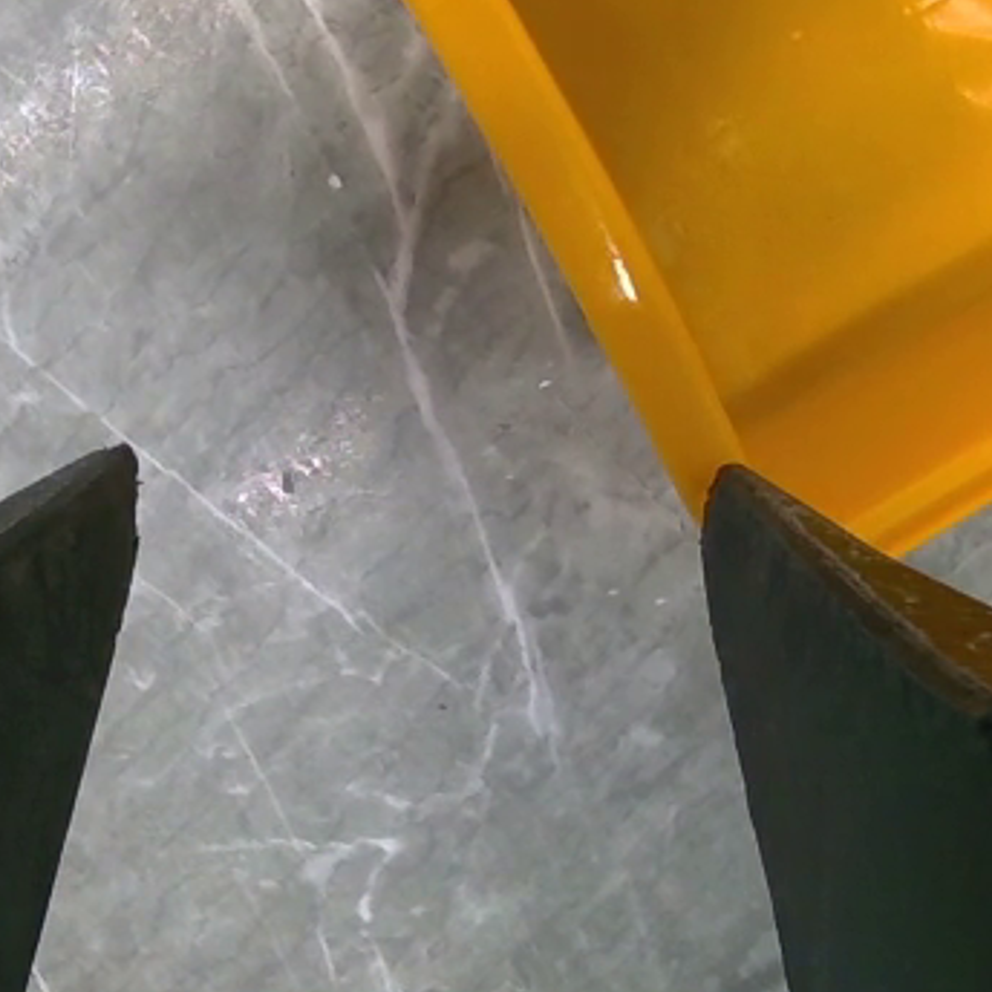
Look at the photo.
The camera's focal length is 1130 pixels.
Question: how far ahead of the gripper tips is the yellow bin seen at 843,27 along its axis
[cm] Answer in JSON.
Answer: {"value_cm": 10.0}

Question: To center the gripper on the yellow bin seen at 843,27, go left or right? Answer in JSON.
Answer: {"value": "right"}

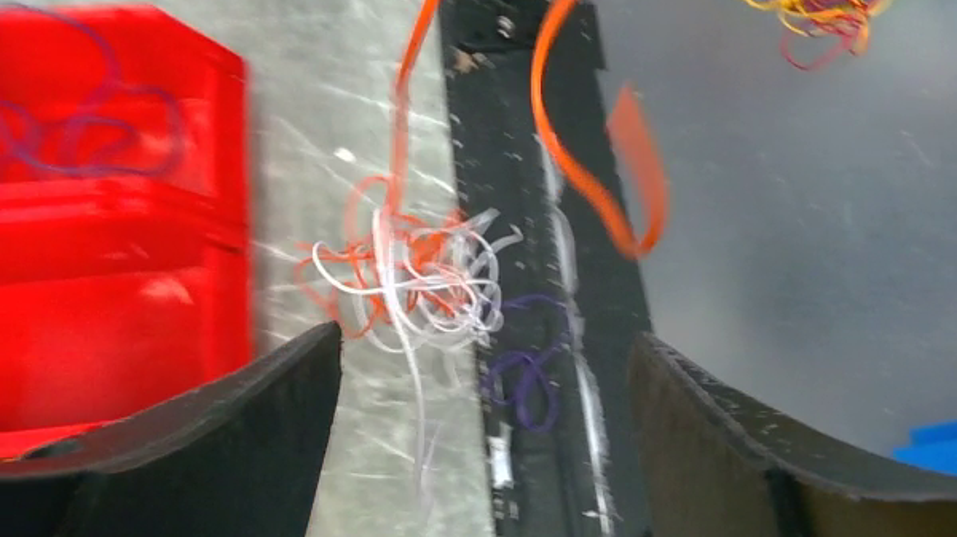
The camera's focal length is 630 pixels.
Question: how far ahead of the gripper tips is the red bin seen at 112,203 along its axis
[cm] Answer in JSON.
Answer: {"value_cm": 13.8}

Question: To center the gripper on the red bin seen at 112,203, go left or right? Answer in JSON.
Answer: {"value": "left"}

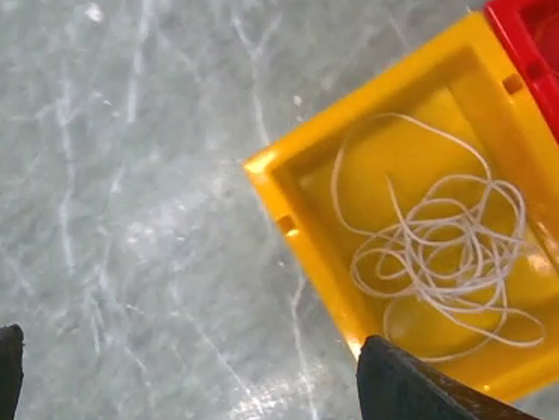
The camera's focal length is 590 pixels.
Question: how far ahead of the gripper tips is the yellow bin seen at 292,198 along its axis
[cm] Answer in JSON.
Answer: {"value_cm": 12.4}

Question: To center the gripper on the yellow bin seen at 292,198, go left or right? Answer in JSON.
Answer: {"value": "right"}

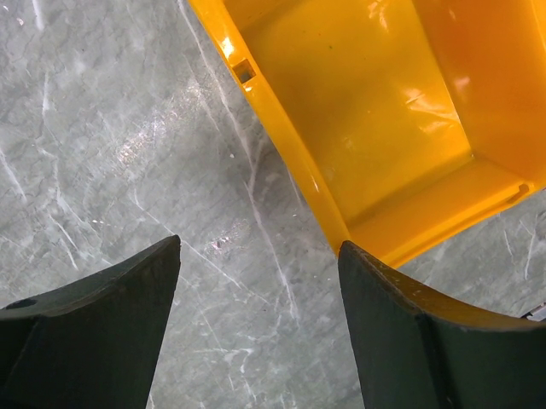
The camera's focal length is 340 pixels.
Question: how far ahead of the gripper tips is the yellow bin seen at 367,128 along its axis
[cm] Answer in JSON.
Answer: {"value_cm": 9.3}

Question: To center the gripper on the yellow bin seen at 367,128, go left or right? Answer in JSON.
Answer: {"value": "right"}

